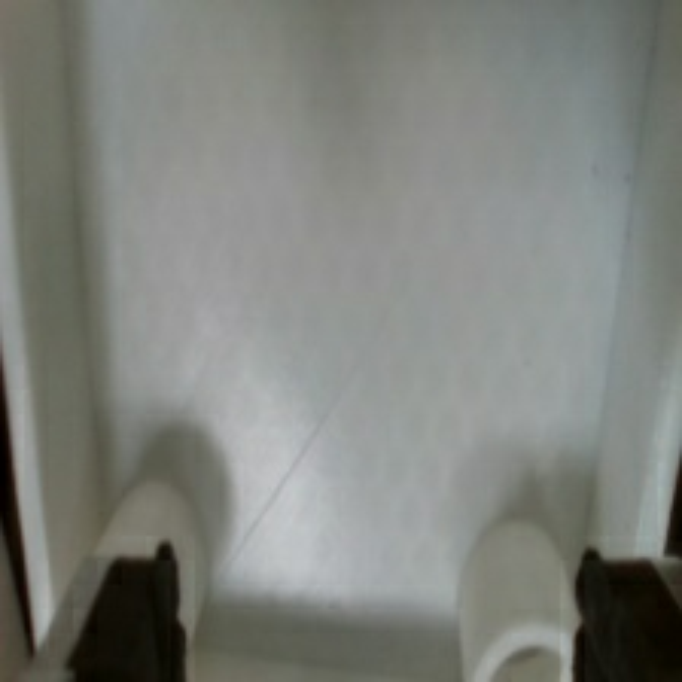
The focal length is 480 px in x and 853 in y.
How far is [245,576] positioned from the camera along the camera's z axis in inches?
6.43

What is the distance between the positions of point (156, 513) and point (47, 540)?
2.8 cm

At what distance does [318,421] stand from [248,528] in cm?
3.4

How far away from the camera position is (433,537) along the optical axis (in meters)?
0.152

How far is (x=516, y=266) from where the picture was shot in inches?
5.22

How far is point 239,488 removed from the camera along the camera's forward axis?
156 mm

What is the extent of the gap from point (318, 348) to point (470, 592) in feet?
0.202

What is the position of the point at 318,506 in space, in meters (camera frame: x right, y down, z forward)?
(-0.009, 0.031, 0.154)

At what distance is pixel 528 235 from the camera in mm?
131

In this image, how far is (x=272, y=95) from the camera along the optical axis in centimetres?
13.0

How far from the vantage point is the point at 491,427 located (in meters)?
0.143

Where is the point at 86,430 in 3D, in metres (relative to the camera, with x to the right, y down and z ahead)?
(-0.078, 0.016, 0.145)

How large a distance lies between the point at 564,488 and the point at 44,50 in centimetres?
15.8

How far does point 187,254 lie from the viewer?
141mm

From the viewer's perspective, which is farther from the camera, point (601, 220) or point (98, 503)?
point (98, 503)

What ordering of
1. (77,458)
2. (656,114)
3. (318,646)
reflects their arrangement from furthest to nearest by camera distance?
(318,646) > (77,458) > (656,114)

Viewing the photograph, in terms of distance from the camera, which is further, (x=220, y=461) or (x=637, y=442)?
(x=220, y=461)

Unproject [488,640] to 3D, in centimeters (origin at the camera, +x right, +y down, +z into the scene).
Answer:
(3.8, 4.5, 12.7)

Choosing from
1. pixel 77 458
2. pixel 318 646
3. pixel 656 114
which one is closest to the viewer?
pixel 656 114

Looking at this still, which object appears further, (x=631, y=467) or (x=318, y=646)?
(x=318, y=646)

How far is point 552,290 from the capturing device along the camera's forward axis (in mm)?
133

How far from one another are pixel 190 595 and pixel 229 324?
0.047 metres
